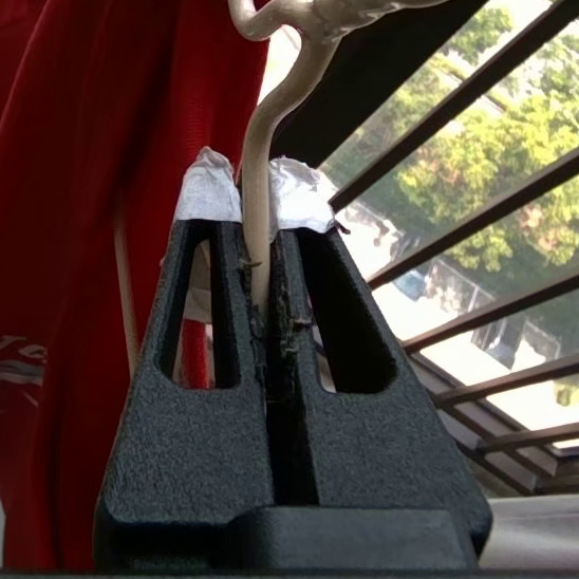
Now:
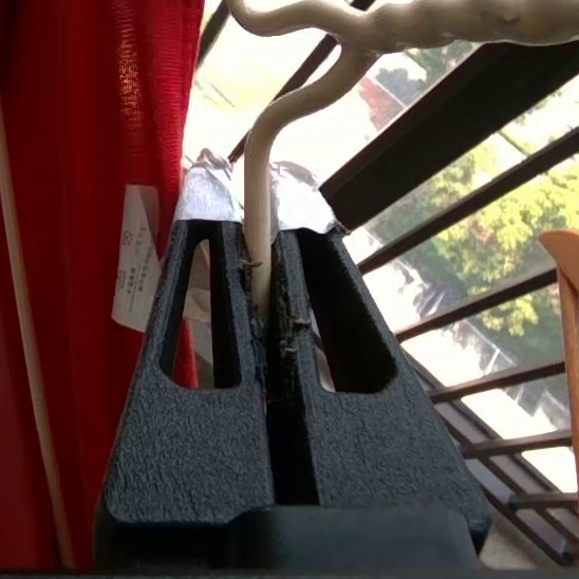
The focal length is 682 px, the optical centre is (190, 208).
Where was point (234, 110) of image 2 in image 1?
hidden
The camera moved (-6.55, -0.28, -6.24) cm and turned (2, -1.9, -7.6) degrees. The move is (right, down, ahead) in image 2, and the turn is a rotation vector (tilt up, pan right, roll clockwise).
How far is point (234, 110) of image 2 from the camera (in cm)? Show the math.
Same point in image 1: hidden, so can't triangulate
Depth ≈ 100.2 cm
